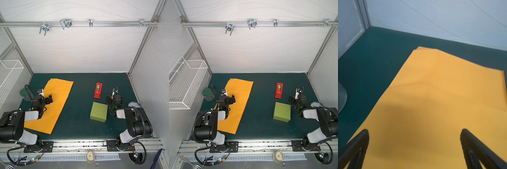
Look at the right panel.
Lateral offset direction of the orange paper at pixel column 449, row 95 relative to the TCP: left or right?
right
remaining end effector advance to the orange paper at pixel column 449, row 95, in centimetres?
12.9
